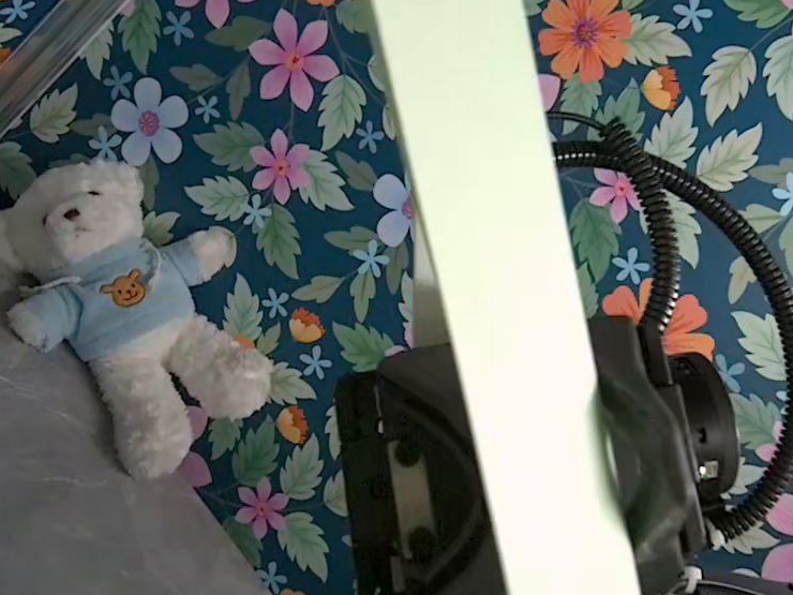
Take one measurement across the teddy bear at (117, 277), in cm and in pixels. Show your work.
Real size ~ 29.7 cm
Edge pixels: (37, 178), (232, 417)
Apparent size = sqrt((232 - 37)**2 + (417 - 178)**2) = 308 px
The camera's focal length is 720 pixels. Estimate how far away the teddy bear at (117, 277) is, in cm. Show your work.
Distance from the camera = focal length * real size / apparent size = 720 * 29.7 / 308 = 69.4 cm
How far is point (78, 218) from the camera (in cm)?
69.6
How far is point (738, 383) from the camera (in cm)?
70.6
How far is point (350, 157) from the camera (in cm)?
75.6
